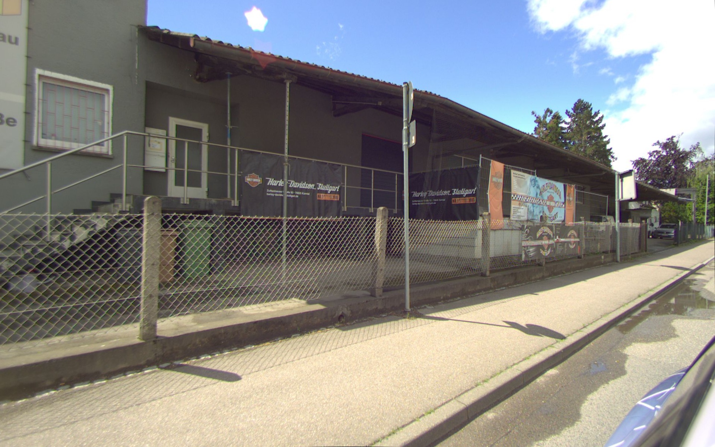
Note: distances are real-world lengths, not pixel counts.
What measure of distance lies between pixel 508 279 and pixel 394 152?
713cm

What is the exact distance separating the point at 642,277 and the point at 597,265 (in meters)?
2.26

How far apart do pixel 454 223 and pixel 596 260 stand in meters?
5.86

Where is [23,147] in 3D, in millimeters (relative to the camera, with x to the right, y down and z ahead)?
(-5975, -1258, 6714)

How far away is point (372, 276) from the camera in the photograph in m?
7.64

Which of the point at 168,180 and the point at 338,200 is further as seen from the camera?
the point at 338,200

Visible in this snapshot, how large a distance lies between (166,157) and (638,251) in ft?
63.3

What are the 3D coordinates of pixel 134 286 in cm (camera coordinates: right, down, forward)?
(-357, 106, 605)

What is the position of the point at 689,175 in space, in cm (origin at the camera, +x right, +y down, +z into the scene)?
(5459, -679, 5990)

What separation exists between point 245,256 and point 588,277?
8817 mm

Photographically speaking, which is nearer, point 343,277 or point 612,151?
point 343,277

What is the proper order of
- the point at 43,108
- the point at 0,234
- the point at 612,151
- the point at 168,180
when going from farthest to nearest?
the point at 612,151, the point at 168,180, the point at 43,108, the point at 0,234

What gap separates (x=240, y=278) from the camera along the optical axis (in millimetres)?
6877

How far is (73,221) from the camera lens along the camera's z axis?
7176mm

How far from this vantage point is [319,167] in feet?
29.7

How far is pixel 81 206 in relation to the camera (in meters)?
7.25

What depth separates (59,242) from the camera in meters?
5.76

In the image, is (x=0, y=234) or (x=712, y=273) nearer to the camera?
(x=0, y=234)

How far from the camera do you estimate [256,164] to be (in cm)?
797

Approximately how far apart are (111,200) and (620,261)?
15.8m

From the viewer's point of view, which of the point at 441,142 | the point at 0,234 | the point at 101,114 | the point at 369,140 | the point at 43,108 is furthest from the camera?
the point at 441,142

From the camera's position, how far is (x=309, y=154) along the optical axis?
35.8 ft

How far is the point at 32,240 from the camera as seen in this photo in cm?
620
